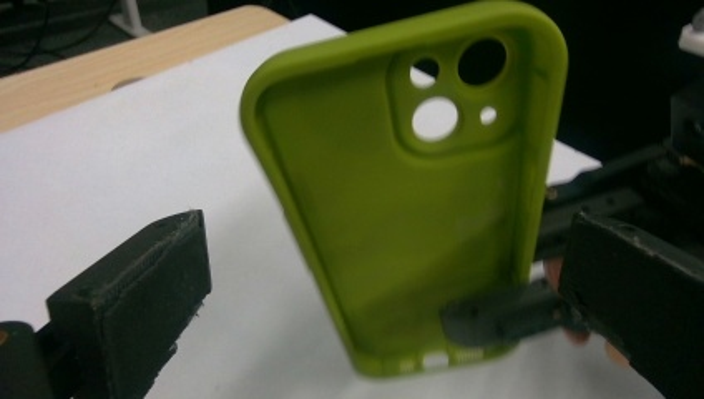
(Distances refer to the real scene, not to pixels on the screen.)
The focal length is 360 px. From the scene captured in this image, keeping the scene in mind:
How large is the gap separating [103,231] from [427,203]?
21.1cm

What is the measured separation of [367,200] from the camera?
112 millimetres

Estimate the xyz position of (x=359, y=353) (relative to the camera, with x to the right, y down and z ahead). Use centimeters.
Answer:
(0.3, 6.7, 15.7)

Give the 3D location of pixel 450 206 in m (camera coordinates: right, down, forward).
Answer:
(0.032, 0.002, 0.117)

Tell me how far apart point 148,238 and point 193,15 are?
2.09 m

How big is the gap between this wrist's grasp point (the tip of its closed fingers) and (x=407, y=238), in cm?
1.4

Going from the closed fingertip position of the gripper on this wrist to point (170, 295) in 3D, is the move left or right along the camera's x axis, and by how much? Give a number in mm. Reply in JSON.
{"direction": "left", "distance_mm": 46}

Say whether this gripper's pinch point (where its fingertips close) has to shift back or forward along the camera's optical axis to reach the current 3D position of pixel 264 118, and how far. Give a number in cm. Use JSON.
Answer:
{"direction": "back", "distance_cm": 2.0}

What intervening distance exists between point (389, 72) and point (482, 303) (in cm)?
8.4

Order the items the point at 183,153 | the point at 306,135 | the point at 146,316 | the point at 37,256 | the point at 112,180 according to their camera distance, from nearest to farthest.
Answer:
the point at 146,316 < the point at 306,135 < the point at 37,256 < the point at 112,180 < the point at 183,153

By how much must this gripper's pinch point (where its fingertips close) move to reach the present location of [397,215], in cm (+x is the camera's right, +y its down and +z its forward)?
(0.5, -0.2, 0.3)

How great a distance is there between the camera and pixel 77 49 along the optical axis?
1424 mm

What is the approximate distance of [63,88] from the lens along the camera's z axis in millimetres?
327

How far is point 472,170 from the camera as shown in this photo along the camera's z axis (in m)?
0.11

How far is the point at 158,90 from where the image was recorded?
12.47 inches

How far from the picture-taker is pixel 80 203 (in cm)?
23.3

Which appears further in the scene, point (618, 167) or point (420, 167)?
point (618, 167)

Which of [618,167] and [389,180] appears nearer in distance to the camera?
[389,180]

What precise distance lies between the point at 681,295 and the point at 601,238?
0.02 m

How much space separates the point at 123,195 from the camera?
9.62 inches

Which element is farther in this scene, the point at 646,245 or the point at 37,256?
the point at 37,256

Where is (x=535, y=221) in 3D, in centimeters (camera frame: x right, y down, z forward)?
(5.9, 0.7, 11.6)

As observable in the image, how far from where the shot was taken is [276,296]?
0.22 m

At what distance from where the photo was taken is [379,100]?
0.315 ft

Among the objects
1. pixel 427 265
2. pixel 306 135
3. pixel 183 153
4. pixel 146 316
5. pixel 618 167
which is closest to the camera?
pixel 146 316

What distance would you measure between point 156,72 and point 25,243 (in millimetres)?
222

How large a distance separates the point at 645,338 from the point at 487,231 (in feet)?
0.19
